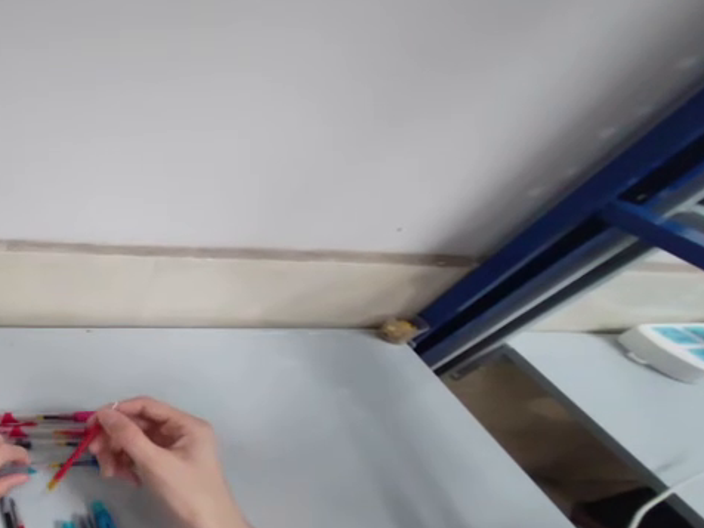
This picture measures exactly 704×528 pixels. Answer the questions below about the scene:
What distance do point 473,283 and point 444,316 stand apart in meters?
0.054

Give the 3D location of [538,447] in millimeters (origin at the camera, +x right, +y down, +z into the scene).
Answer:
(356, 528, 1347)

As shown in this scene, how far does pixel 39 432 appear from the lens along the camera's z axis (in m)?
0.311

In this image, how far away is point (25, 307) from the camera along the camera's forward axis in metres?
0.387

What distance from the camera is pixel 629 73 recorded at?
491 millimetres

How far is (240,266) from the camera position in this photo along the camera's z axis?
0.485m

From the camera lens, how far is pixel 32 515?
26.0cm

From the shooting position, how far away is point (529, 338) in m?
0.716

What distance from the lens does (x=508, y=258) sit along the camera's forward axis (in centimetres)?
59.4

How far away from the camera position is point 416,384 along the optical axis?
589mm

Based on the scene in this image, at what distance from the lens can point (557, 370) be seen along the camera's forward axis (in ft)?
2.393

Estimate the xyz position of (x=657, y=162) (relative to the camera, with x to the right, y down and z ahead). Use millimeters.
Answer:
(187, -92, 524)

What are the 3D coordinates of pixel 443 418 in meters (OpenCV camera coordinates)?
(0.081, 0.200, 0.564)
